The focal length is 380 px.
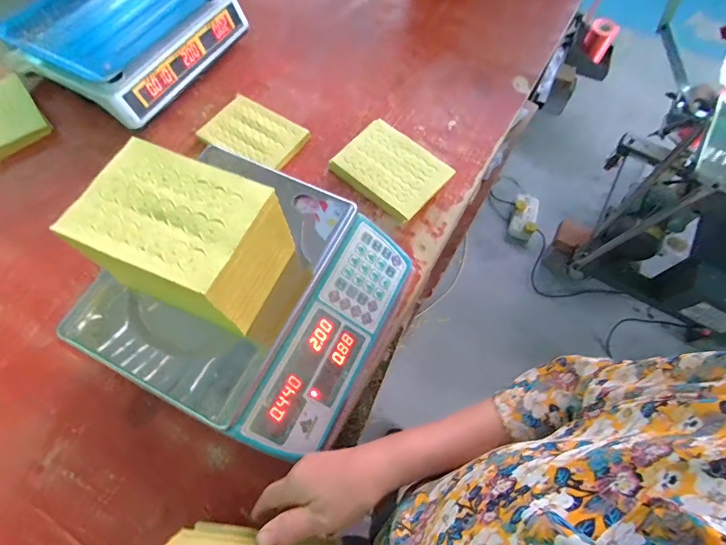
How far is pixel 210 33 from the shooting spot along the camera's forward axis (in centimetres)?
68.6

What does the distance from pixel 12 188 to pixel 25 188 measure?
0.022 metres

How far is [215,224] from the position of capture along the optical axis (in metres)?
0.340

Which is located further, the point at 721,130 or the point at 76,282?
the point at 721,130

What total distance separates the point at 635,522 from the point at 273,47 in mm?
838

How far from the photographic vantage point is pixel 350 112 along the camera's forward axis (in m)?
0.679

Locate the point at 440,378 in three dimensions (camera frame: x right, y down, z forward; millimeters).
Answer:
(269, 365, 1311)

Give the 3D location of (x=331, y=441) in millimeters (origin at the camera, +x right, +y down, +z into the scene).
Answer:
(-37, 198, 445)

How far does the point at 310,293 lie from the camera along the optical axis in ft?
1.470

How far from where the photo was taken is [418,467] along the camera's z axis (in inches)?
13.37

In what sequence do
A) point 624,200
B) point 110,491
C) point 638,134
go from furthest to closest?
point 638,134, point 624,200, point 110,491

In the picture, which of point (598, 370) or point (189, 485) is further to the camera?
point (189, 485)

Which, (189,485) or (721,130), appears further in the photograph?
(721,130)

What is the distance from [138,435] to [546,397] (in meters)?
0.476

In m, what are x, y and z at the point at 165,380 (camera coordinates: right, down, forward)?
(-0.207, 0.113, 0.399)

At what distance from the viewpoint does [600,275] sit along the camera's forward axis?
133.8 cm

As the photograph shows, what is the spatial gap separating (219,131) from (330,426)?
1.664 ft

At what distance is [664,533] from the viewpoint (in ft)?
0.541

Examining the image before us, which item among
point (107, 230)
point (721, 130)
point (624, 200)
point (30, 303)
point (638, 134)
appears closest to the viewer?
point (107, 230)

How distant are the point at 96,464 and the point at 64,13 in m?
0.716

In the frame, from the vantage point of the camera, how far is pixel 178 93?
67.5 cm

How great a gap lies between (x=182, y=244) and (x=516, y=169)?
5.865ft

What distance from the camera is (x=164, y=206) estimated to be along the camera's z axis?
349 millimetres
